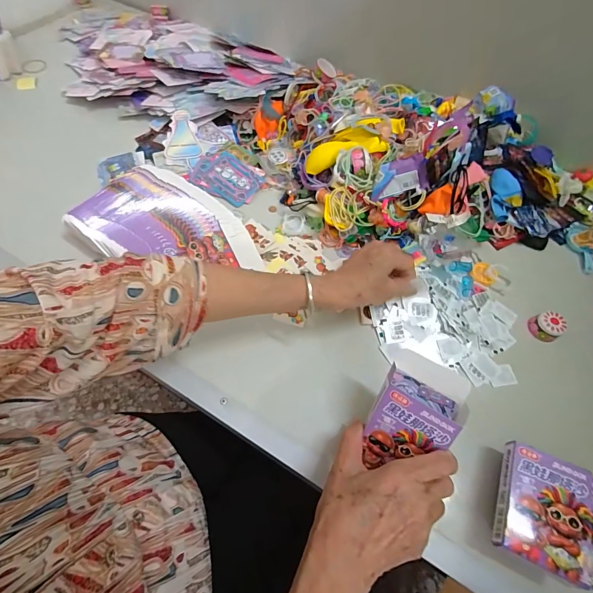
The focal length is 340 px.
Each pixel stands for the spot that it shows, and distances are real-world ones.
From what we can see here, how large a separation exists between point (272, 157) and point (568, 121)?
1.824 feet

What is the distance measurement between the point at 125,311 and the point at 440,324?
1.121 feet

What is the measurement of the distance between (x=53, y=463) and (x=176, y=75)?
0.603 meters

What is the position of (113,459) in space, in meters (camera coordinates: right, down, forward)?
(-0.186, 0.166, 0.346)

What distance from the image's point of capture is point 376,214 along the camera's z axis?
462mm

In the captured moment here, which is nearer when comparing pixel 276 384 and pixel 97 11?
pixel 276 384

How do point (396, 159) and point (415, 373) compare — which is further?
point (396, 159)

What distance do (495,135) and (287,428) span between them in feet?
1.635

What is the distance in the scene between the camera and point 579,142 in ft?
2.096

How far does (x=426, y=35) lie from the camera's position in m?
0.561

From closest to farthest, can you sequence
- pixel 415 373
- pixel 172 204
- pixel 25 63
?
pixel 415 373 → pixel 172 204 → pixel 25 63

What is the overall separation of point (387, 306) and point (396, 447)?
17.2 cm

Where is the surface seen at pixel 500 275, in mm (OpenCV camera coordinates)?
(276, -28, 461)

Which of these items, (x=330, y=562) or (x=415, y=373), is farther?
(x=415, y=373)

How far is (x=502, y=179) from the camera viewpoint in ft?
1.612

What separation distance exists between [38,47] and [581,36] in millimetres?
982

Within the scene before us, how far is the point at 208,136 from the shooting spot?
0.552 m

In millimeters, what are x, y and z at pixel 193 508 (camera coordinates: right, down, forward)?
(-112, 229, 369)

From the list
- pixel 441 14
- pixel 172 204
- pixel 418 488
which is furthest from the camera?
pixel 441 14

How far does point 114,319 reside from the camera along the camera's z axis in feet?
0.897

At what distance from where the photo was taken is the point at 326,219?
0.464m

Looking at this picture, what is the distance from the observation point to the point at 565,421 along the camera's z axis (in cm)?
37.8

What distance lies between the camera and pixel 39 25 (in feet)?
2.447
